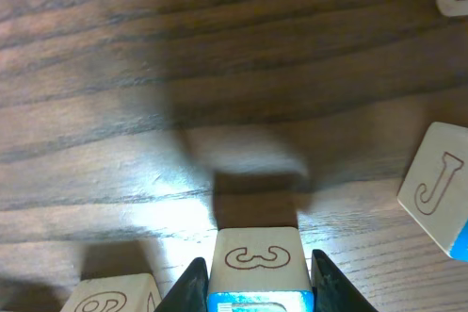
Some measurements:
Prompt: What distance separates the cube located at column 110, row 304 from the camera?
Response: approx. 104 millimetres

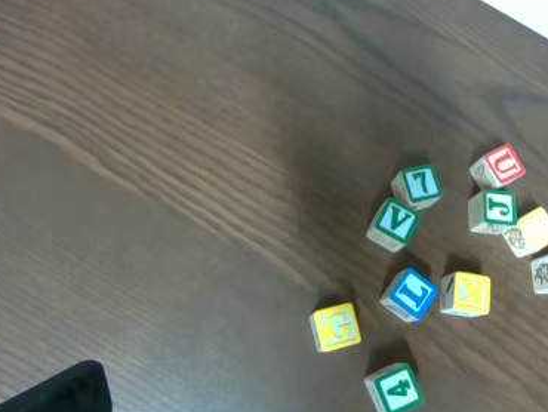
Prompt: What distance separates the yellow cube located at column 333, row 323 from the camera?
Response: approx. 354 millimetres

